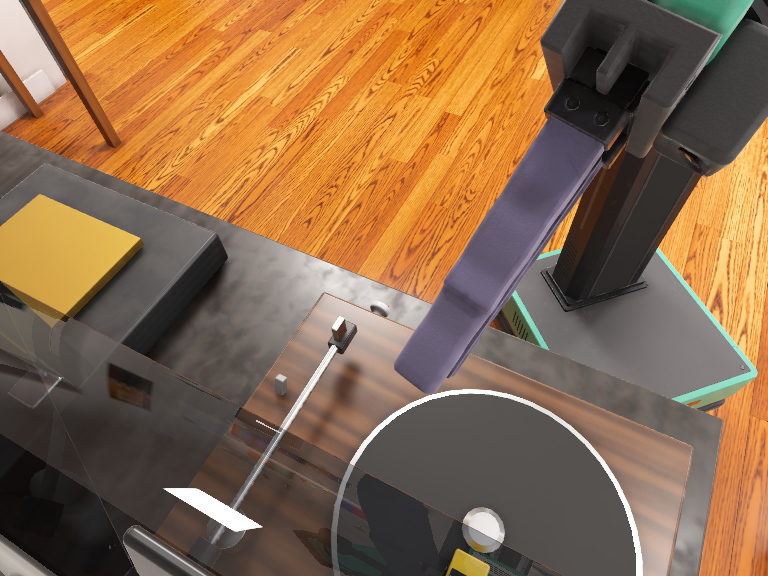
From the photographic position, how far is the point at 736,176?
1.731 m

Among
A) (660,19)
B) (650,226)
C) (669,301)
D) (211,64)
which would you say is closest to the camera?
(660,19)

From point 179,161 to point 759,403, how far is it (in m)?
1.925

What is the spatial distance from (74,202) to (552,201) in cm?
68.0

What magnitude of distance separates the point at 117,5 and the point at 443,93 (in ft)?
5.738

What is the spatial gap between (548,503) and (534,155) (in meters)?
0.346

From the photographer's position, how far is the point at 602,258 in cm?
105.2

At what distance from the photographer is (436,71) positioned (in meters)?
2.141

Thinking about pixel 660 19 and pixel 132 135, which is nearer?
pixel 660 19

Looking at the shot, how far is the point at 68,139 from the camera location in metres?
1.988

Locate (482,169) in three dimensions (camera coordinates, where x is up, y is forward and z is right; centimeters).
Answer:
(41.0, 180.0, 34.0)

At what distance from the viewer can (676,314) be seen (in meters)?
1.162

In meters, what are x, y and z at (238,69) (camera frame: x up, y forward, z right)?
(0.927, 2.209, -0.617)

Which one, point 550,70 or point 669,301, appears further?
point 669,301

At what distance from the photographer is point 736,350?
110.7 cm

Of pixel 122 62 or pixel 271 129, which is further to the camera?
pixel 122 62

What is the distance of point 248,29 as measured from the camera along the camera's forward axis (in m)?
2.390

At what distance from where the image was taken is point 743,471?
1.197 meters

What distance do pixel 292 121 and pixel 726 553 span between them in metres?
1.841

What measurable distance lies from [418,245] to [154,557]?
151.6 cm

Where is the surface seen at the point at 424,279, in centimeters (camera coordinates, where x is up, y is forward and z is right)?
(2.5, 154.4, 12.0)

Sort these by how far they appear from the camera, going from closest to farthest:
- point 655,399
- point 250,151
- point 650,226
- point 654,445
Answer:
point 654,445 → point 655,399 → point 650,226 → point 250,151

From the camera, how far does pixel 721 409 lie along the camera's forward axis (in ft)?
4.205
